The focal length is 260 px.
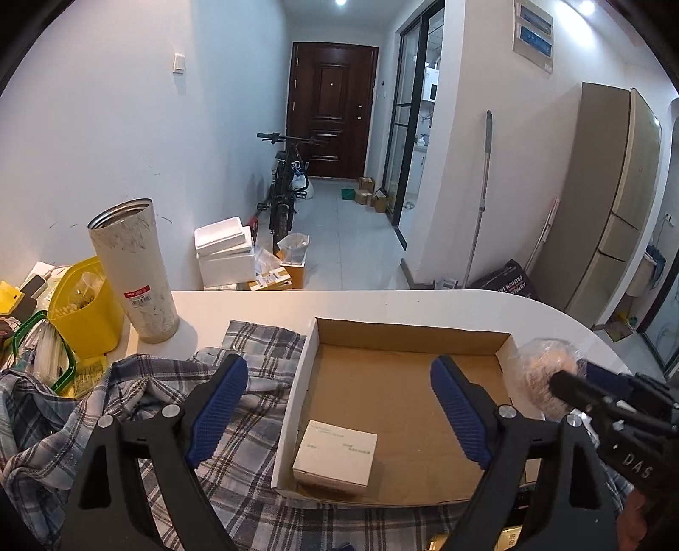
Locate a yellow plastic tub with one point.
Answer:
[87,314]

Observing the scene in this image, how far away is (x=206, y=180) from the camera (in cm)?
122.8

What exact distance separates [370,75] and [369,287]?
10.641 ft

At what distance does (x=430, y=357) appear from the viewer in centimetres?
28.8

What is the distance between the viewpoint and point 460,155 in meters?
1.132

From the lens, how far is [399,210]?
7.953 ft

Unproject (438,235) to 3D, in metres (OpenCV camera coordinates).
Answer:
(0.570, -0.294, 1.414)

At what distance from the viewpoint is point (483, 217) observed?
52.35 inches

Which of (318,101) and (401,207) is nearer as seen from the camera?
(401,207)

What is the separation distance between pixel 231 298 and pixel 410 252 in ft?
5.041

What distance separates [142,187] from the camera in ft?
2.259

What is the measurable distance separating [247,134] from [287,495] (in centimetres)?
222.7

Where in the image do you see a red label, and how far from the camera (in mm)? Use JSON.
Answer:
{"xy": [138, 292], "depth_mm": 223}

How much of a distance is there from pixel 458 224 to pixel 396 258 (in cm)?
71.1

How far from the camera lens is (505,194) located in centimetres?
124.0

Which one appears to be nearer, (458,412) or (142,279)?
(458,412)

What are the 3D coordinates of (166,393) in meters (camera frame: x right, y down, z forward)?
(-0.161, 0.099, 0.188)

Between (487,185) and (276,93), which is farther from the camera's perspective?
(276,93)

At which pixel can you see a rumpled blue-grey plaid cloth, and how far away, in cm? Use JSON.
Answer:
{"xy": [140, 407], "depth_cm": 17.5}

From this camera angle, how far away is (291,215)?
1.785 metres
